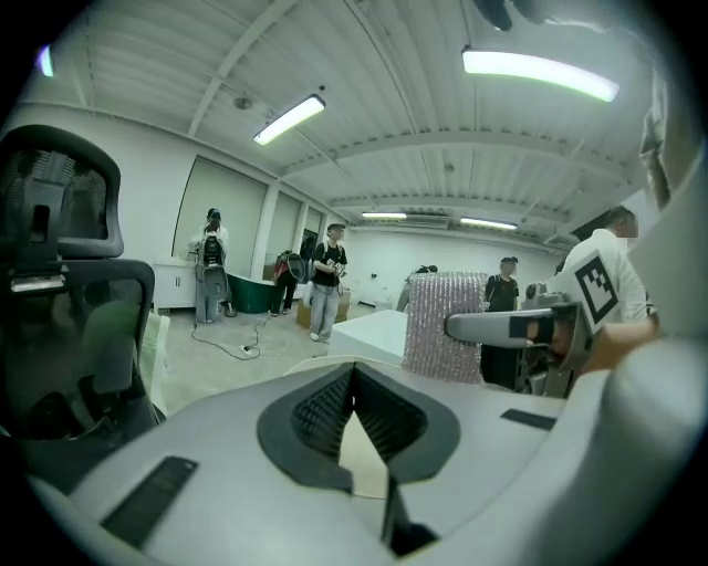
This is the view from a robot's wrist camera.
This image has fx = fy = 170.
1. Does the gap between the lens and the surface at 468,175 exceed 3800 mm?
no
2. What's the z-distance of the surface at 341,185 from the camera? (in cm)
The camera is 339.1 cm from the surface at 341,185.
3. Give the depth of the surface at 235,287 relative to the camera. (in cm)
Approximately 246.7 cm.
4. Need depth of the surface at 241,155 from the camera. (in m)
About 2.189 m.
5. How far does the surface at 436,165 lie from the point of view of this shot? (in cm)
About 210.5 cm from the camera.
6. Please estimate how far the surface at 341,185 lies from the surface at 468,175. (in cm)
roughly 251.2 cm
